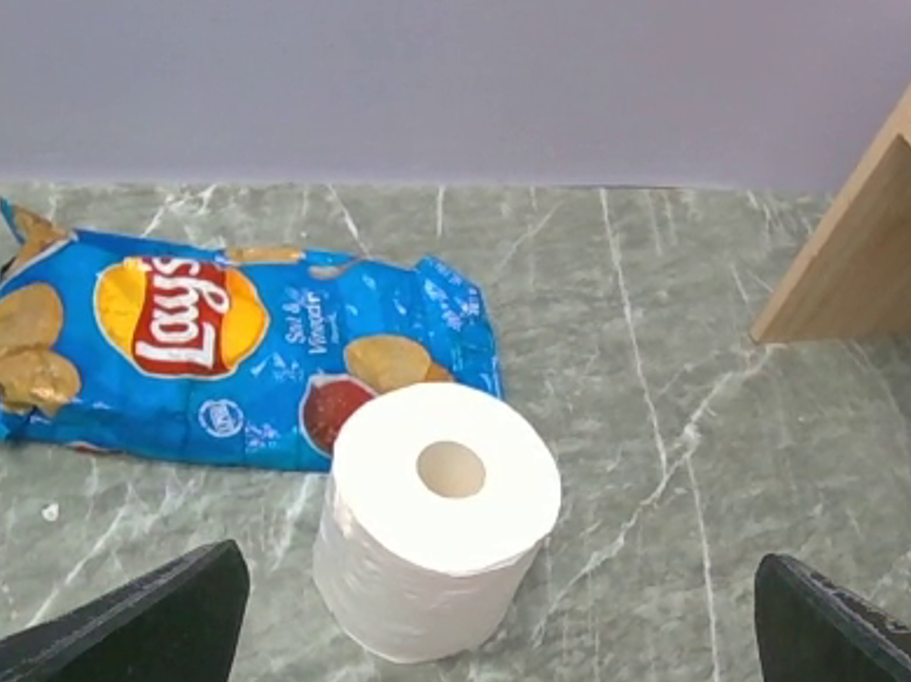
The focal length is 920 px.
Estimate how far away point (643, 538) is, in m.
0.585
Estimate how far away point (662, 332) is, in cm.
71.1
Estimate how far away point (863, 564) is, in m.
0.625
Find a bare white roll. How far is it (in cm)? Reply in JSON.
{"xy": [444, 486], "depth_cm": 46.0}
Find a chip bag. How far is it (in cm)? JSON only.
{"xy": [110, 342], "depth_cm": 50.5}
